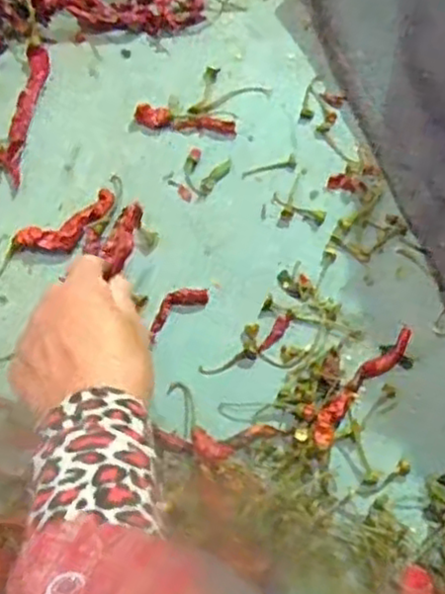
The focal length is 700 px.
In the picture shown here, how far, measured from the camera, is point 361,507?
43.5 cm

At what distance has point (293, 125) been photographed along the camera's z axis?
0.553m

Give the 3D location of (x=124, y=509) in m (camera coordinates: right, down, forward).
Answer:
(-0.039, 0.085, 0.274)

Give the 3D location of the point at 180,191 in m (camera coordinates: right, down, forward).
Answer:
(-0.031, -0.078, 0.524)

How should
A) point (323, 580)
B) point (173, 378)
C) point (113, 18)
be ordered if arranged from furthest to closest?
point (113, 18)
point (173, 378)
point (323, 580)

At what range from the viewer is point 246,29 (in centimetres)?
58.7

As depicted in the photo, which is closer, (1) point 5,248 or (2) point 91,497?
(2) point 91,497

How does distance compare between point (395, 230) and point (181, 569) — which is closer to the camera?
point (181, 569)

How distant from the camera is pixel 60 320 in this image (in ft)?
1.123

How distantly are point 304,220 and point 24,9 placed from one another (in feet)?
0.920

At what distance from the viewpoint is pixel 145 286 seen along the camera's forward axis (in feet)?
1.609

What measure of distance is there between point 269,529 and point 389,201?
0.834 feet

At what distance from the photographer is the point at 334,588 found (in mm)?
411

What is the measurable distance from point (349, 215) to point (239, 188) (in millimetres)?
83

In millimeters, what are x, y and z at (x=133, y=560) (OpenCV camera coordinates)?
(-33, 96, 251)

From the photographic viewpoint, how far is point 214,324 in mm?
480

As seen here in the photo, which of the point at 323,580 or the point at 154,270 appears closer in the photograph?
the point at 323,580

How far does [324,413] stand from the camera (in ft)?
1.472

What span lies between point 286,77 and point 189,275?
19.1 cm

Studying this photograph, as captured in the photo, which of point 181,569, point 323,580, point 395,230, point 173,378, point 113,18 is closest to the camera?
point 181,569

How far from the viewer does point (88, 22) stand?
572 millimetres

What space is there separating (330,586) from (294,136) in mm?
324

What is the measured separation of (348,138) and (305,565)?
31.4 cm
